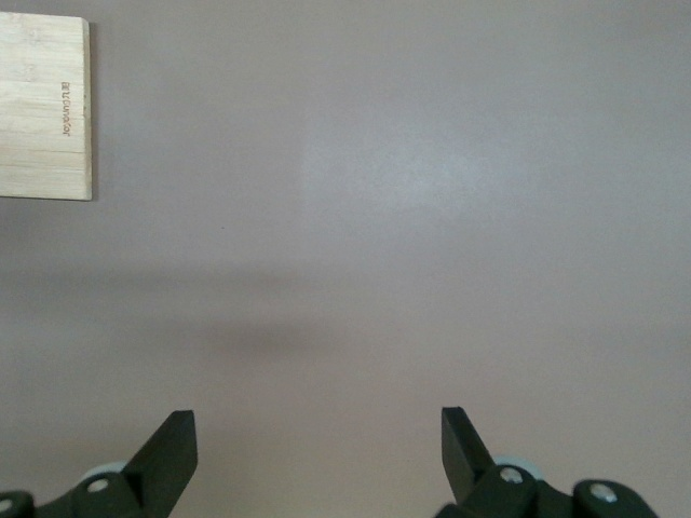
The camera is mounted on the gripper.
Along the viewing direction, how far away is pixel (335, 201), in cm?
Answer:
It's about 59.6 centimetres away.
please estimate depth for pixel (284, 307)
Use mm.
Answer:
About 612 millimetres.
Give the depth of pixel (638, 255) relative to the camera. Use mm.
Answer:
It's about 609 millimetres away.
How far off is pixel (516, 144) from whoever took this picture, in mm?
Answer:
Estimated at 589 millimetres.
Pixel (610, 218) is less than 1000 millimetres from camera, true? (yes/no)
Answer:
Yes.
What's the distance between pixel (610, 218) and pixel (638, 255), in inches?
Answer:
Around 2.8 inches, point to point.
